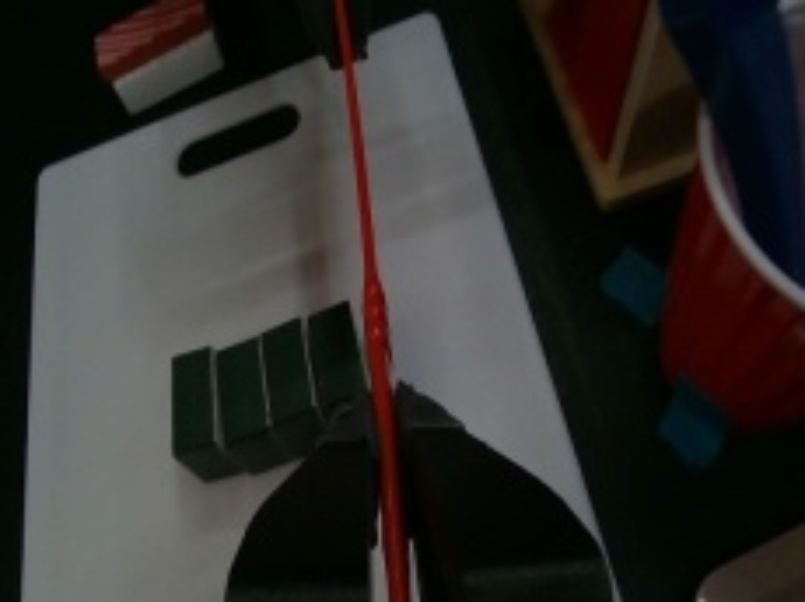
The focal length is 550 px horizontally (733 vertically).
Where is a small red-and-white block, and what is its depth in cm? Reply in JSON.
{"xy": [166, 47], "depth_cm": 32.1}
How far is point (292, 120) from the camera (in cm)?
32.3
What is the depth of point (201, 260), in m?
0.30
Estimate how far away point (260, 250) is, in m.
0.29
